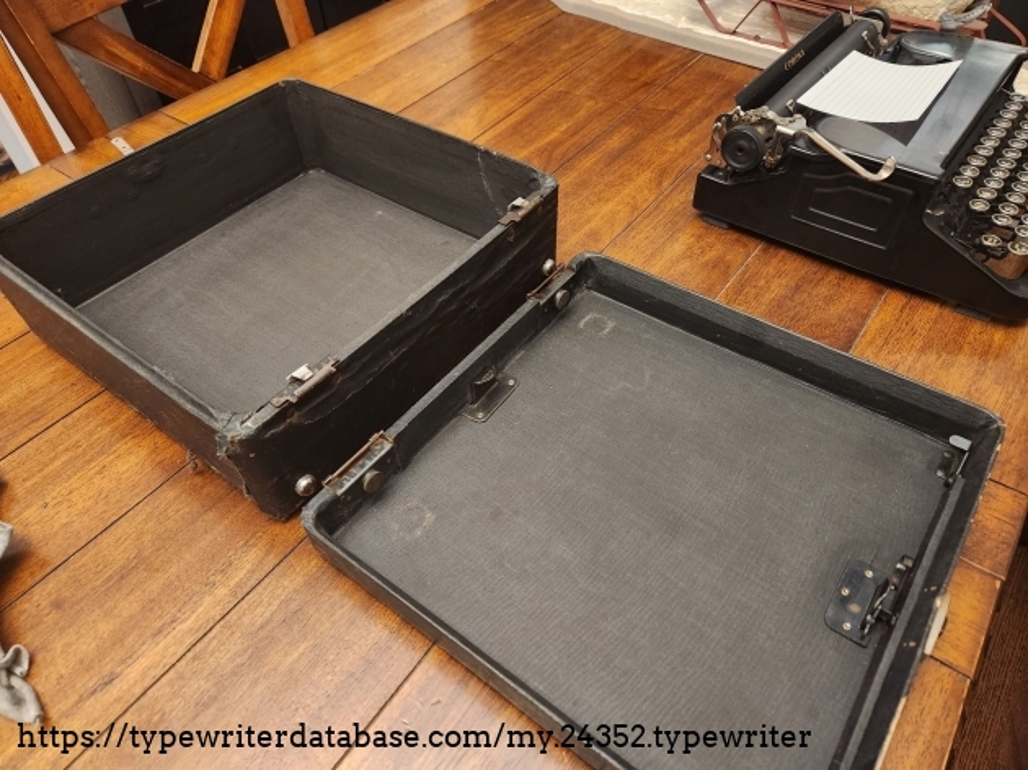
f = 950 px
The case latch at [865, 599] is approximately 4.0 cm in width.
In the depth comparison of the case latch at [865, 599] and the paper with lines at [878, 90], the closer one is the case latch.
